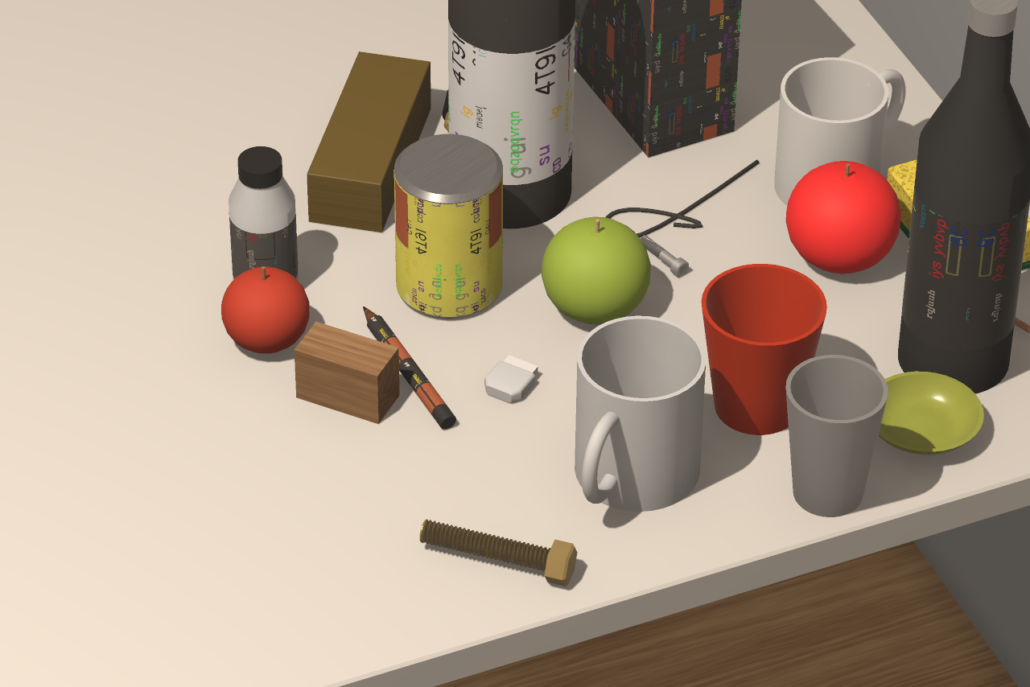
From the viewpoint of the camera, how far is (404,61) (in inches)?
106.61

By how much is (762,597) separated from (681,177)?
90.4 cm

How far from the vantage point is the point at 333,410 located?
249.1cm

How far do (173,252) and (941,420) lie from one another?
553mm

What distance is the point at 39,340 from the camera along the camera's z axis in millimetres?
2542

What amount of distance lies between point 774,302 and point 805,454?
0.139 meters

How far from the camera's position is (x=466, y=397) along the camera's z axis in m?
2.501

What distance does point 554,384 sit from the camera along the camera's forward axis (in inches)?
98.90

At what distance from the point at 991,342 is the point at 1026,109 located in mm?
652

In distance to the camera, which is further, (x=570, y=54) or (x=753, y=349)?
(x=570, y=54)

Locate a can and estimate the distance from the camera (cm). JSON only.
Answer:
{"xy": [448, 225], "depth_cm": 250.2}

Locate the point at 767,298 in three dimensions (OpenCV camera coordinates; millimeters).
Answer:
(168, -30, 2479)

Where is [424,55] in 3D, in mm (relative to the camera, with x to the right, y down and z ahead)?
(-68, -217, 2788)

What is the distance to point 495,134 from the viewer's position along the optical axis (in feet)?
8.467

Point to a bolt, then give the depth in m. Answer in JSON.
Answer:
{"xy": [665, 257], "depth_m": 2.599}

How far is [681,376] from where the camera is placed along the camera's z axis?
243.2cm

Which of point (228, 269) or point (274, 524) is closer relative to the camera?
point (274, 524)

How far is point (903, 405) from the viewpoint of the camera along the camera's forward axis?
2.491m
